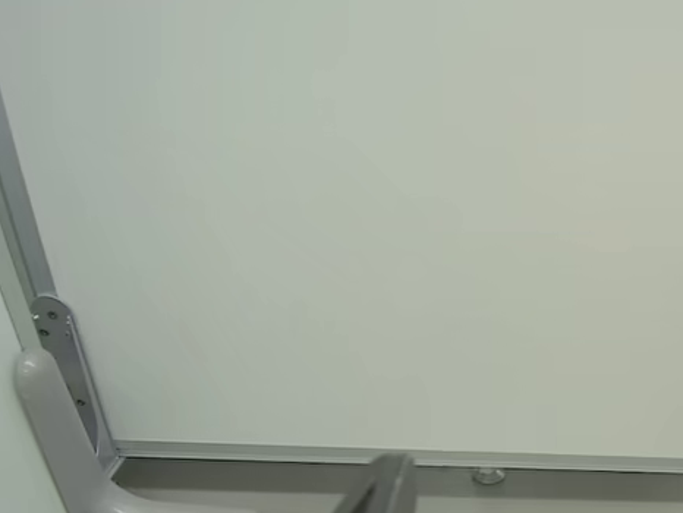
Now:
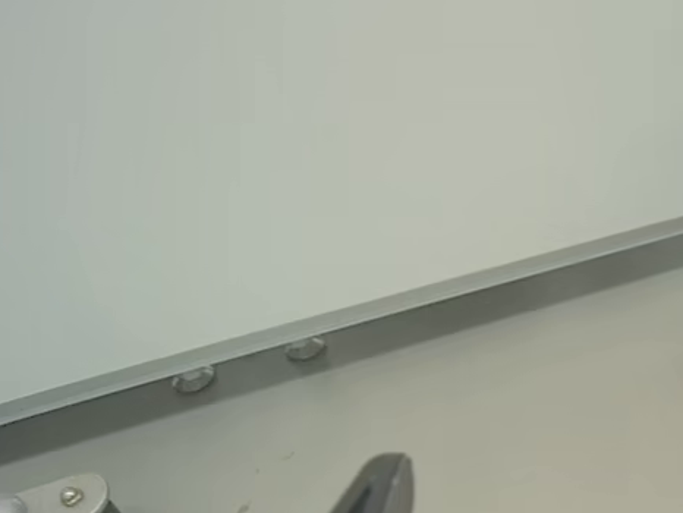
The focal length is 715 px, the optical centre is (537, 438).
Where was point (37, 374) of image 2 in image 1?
[299, 433]
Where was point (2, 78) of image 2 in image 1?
[383, 235]
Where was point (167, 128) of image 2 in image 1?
[472, 295]
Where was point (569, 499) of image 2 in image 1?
out of view
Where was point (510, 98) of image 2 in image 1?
out of view
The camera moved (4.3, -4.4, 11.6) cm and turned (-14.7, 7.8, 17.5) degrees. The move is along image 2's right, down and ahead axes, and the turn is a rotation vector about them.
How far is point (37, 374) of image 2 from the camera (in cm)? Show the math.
In image 1: (299, 433)
Lens distortion: too large to triangulate
Estimated depth ≈ 56.1 cm
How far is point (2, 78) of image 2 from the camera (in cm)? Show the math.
In image 1: (383, 235)
Lens distortion: too large to triangulate
Estimated depth ≈ 41.8 cm
